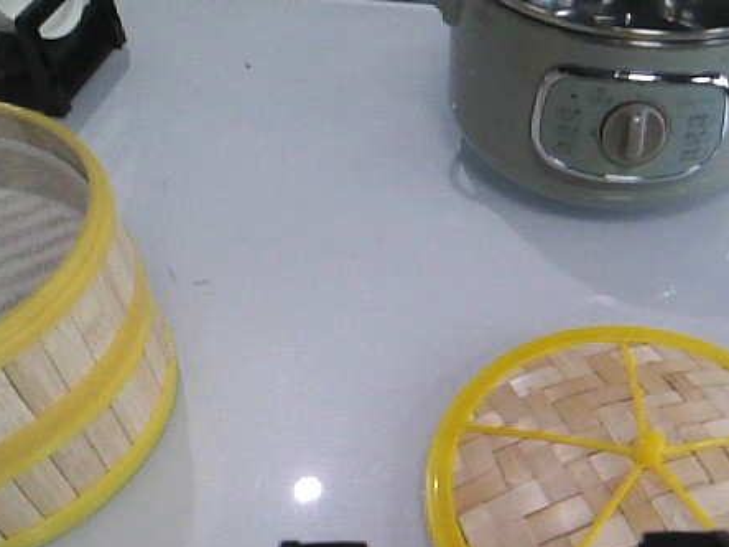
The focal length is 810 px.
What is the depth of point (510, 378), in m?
0.45
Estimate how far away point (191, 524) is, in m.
0.41
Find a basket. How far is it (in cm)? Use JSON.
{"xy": [69, 350], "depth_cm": 35.7}
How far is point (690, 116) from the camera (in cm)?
48.8
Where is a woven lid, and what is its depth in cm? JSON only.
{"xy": [599, 437], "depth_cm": 41.0}
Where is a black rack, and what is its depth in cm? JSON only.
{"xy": [25, 70], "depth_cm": 61.3}
